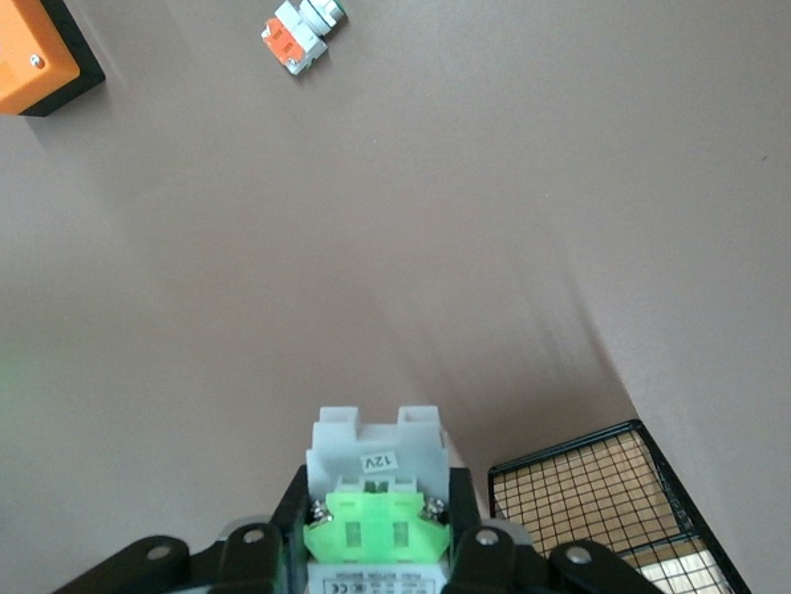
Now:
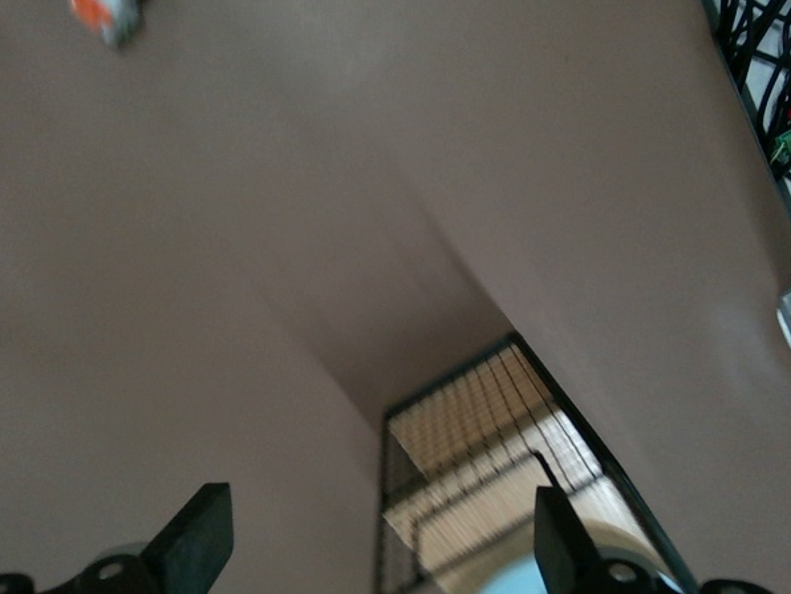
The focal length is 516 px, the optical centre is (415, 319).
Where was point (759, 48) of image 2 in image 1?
out of view
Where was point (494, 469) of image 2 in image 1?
out of view
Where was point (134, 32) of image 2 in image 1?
[317, 65]
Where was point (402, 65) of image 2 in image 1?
[586, 138]
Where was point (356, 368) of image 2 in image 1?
[469, 424]
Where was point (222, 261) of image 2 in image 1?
[359, 301]
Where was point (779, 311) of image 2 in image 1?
out of view
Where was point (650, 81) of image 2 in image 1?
out of view
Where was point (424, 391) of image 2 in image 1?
[532, 458]
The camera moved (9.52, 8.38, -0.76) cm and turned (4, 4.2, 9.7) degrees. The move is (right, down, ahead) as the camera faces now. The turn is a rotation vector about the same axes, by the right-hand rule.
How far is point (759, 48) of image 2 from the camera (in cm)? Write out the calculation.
Same point in image 1: out of view, so can't triangulate
Depth by eye ~ 44.8 cm
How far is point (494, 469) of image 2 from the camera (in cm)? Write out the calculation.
Same point in image 1: out of view, so can't triangulate
Depth by eye ~ 33.7 cm
